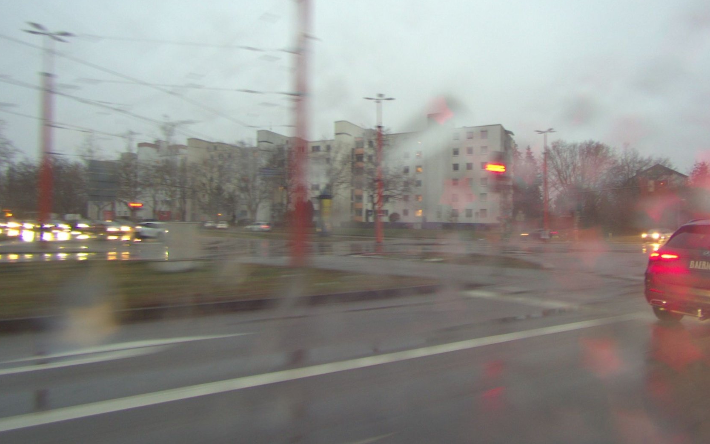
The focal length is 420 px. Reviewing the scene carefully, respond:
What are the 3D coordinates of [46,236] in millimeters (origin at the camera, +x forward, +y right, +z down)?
(26085, -18565, 854)

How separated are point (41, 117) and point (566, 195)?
1899 inches

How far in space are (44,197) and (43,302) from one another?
24350 millimetres

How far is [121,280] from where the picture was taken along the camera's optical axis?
963 cm

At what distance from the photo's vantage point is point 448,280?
9489 mm

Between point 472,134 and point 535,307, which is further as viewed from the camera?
point 472,134

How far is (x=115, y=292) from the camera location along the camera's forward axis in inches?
291

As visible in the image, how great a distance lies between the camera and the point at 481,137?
249 feet

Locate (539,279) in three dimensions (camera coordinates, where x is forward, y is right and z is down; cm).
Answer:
(1117, 499, 149)

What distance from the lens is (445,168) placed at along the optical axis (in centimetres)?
7868

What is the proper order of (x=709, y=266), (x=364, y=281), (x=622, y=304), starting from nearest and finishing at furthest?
1. (x=709, y=266)
2. (x=622, y=304)
3. (x=364, y=281)

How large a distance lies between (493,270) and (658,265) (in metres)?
6.83

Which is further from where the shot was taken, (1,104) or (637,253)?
(1,104)

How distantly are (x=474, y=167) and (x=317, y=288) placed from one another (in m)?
73.1

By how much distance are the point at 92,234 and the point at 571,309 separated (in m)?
37.8

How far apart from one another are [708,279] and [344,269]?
875 cm

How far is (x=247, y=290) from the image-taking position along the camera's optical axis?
24.8ft

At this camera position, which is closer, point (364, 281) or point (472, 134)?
point (364, 281)

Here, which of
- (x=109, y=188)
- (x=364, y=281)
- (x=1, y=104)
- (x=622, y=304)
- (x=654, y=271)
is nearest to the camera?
(x=654, y=271)

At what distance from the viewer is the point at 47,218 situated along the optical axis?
2614 centimetres

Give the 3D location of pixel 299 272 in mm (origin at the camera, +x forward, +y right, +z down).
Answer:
(10842, -1433, 1242)

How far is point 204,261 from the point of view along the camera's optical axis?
50.8 ft

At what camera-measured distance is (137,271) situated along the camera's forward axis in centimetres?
1150
